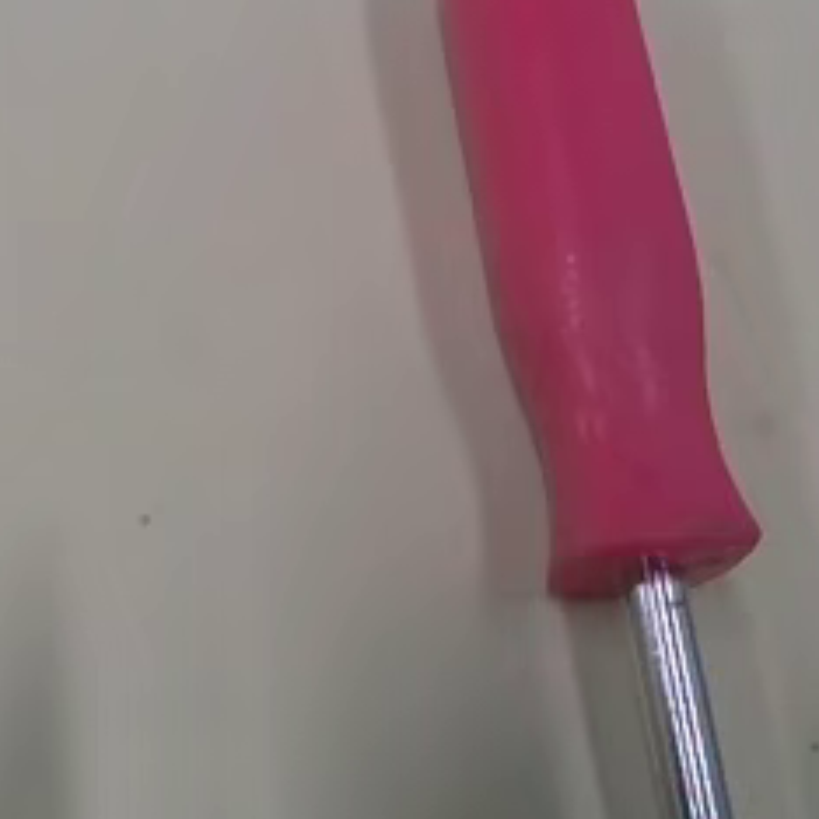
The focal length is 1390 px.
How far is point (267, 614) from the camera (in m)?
0.138
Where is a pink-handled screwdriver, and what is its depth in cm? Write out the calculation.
Pixel: (575, 187)
Edge pixels: (550, 569), (756, 527)
Size in the image = sqrt((756 - 550)**2 + (569 - 527)**2) = 210 px
Real size ~ 2.0 cm
Distance = focal length * real size / size in the image = 1390 * 2.0 / 210 = 13.2 cm
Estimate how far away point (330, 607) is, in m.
0.139
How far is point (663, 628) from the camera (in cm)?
13.5
